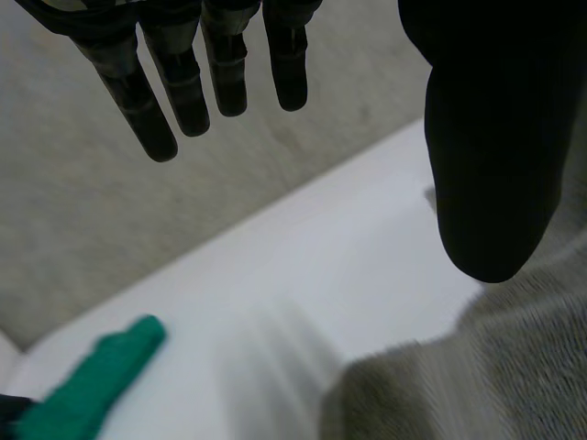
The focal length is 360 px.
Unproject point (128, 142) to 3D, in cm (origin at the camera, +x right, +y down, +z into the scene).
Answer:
(-27.9, -13.6, 60.5)

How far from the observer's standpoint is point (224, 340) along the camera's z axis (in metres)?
0.383

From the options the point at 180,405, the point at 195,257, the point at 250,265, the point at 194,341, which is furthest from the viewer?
the point at 195,257

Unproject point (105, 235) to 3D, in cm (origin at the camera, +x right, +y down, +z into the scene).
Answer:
(-32.8, 2.1, 62.0)

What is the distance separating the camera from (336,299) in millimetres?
364

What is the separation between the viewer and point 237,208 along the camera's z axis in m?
0.701

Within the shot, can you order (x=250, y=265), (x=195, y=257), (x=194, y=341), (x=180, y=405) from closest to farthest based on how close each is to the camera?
(x=180, y=405) < (x=194, y=341) < (x=250, y=265) < (x=195, y=257)

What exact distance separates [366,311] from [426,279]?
63mm

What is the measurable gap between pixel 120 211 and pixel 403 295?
0.504 meters

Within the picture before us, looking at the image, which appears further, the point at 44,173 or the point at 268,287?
the point at 44,173

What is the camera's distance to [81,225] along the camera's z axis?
603 millimetres

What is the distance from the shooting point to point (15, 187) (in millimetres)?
555

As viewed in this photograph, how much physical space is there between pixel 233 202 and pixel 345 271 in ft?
1.171

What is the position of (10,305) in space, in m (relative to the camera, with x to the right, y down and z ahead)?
(-0.467, 0.136, 0.587)

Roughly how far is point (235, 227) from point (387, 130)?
1.286 feet

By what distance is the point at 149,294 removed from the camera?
58.2 cm

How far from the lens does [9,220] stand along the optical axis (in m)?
0.562

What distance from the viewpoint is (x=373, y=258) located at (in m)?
0.396

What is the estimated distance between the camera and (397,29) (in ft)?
2.422

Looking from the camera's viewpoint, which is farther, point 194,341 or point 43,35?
point 43,35

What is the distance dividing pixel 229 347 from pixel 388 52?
2.179ft

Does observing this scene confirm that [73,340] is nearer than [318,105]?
Yes

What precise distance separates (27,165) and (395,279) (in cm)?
57.3
